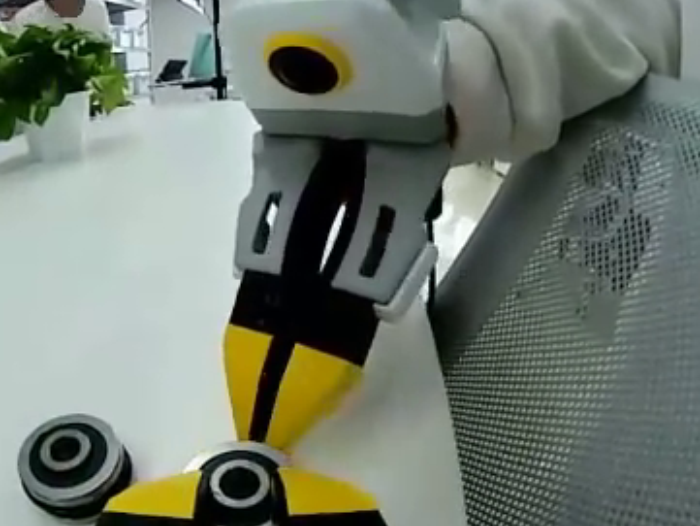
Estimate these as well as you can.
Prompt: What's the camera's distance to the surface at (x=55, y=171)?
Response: 52.8 centimeters

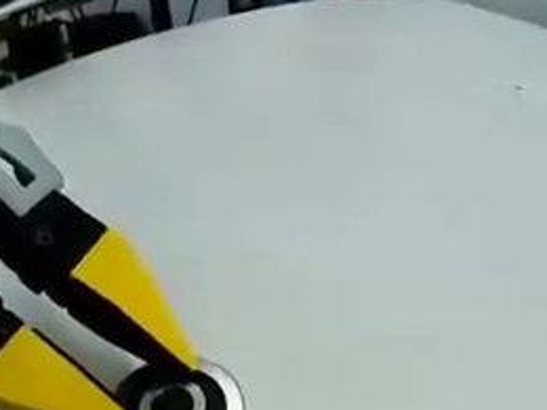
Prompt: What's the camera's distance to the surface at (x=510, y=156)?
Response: 28.8 centimeters

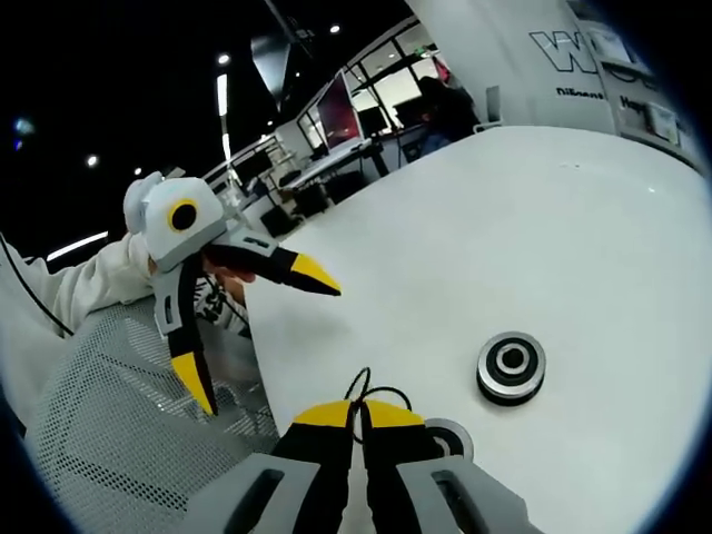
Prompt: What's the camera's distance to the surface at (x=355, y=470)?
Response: 10.9 centimeters

